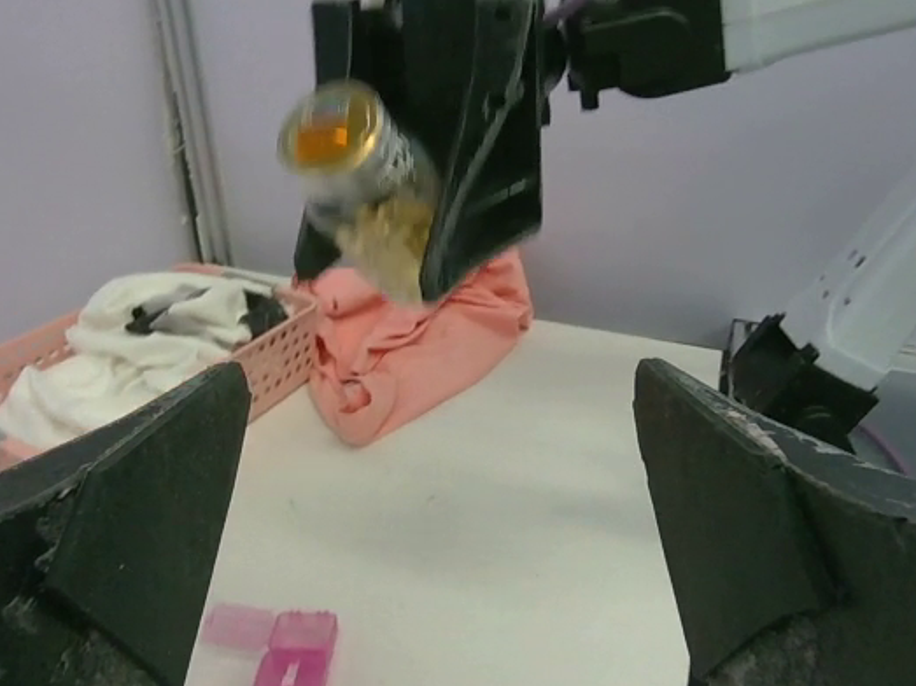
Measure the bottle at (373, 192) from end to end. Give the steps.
Real size ≈ 6.8 cm
Edges: (296, 104), (424, 250)
Size in the image = √((424 - 296)² + (250 - 104)²) = 194 px
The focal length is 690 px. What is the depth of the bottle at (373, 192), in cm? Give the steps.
Depth = focal length · real size / size in the image = 690 · 6.8 / 194 = 24.2 cm
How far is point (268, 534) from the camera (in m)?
0.518
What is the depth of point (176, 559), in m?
0.108
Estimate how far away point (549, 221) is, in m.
0.825
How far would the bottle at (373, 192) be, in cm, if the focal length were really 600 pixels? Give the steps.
Depth = focal length · real size / size in the image = 600 · 6.8 / 194 = 21.0 cm
